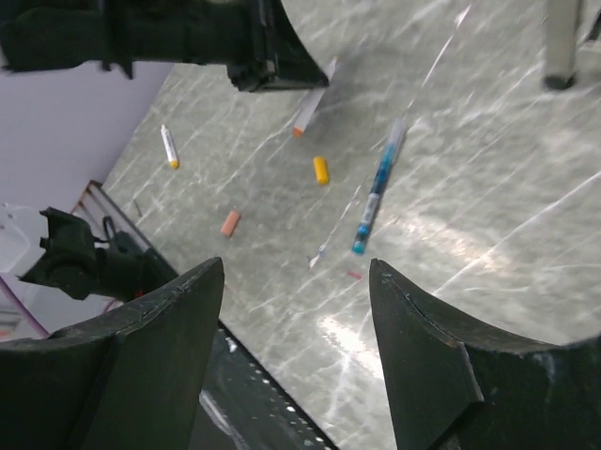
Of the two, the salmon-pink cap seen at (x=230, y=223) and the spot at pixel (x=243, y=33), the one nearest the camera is the spot at pixel (x=243, y=33).
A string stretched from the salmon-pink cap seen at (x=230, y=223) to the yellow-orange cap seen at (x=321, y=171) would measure 136 mm.
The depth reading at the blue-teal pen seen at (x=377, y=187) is 361 mm.
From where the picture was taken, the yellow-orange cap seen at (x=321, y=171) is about 405 mm away.
